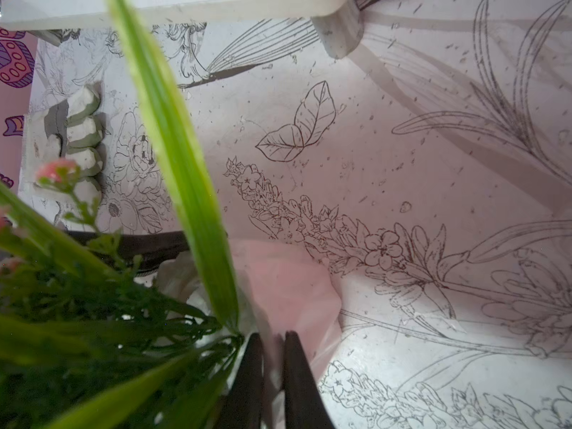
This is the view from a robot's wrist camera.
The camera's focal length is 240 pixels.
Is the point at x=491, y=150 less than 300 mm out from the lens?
yes
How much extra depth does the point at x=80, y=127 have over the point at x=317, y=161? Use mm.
The gap is 129 mm.
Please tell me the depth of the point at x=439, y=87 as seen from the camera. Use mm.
137 mm or so.
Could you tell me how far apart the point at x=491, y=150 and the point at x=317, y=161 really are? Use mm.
About 91 mm.
